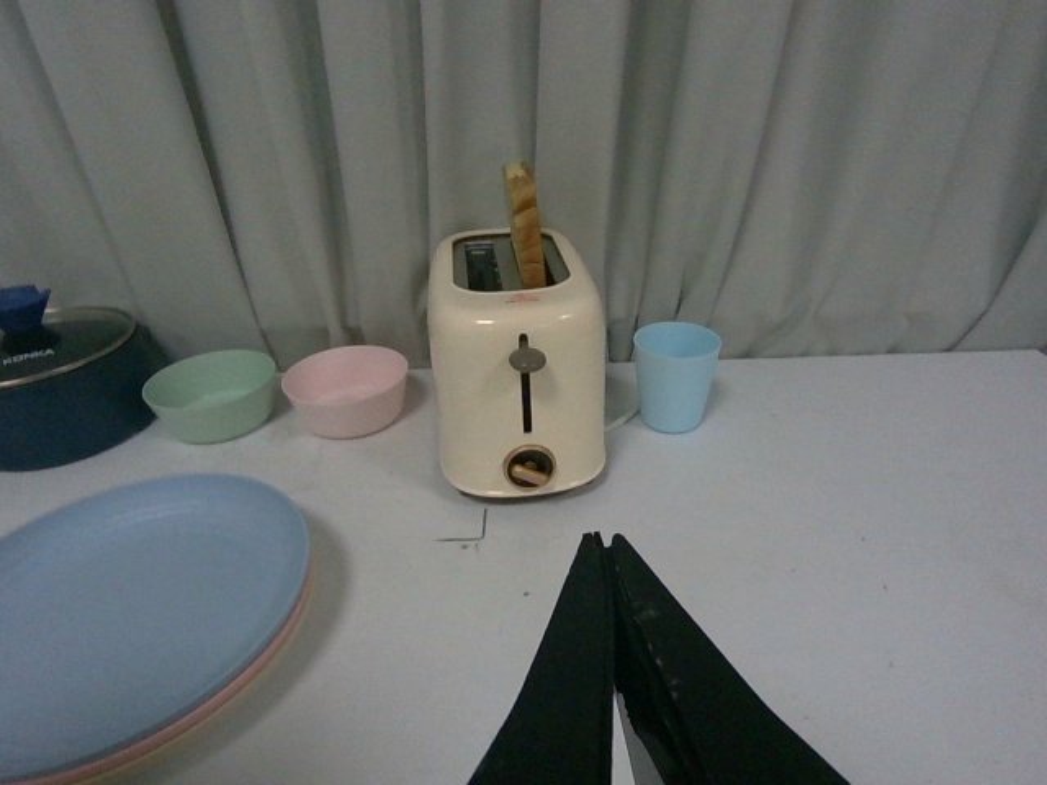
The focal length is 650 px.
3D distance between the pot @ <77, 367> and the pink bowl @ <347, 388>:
0.232 meters
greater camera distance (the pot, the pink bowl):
the pink bowl
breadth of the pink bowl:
0.110 meters
